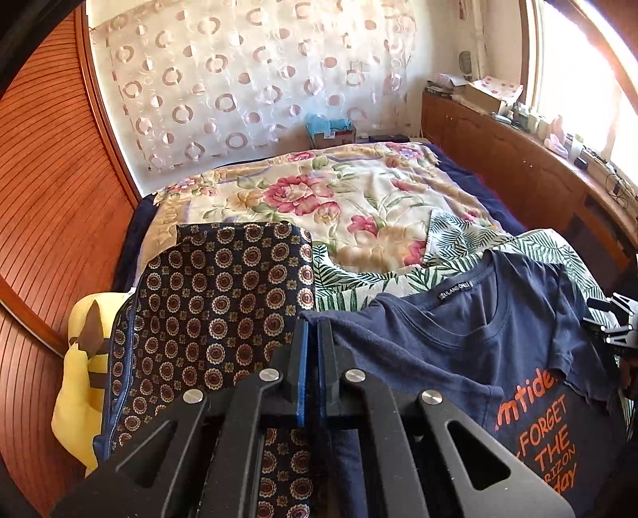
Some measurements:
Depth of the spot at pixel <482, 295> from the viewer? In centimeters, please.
24.2 cm

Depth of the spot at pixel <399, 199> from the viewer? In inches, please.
32.0 in

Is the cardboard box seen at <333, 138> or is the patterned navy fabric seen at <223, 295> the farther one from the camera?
the cardboard box

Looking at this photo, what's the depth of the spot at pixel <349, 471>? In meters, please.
0.103 m

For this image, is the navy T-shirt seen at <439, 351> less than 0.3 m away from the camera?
yes

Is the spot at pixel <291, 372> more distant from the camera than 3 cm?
yes

